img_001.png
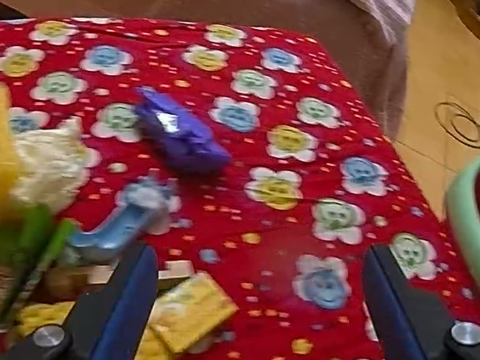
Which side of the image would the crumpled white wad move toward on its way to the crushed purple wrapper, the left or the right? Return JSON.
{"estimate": "right"}
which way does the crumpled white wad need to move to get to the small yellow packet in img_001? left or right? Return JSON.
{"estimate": "right"}
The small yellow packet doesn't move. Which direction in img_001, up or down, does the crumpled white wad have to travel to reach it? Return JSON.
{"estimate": "down"}
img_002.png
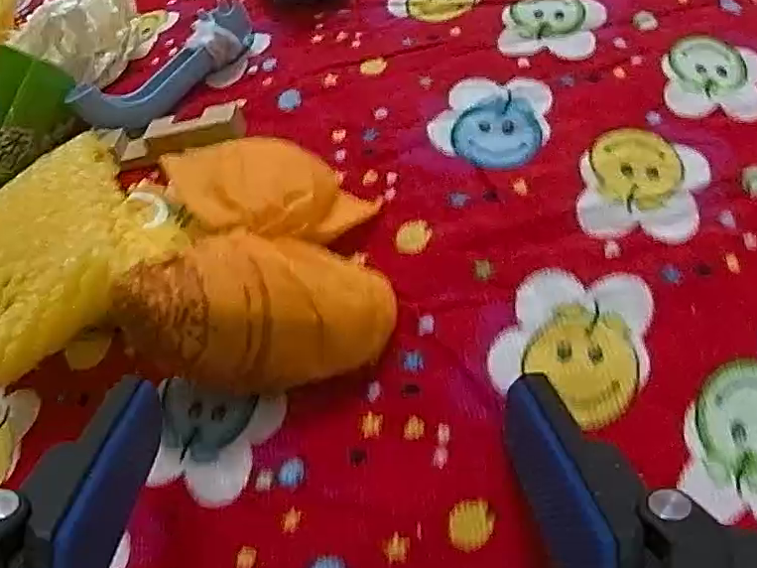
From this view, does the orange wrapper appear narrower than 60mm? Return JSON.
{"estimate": true}
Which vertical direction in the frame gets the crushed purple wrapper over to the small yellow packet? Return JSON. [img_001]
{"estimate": "down"}
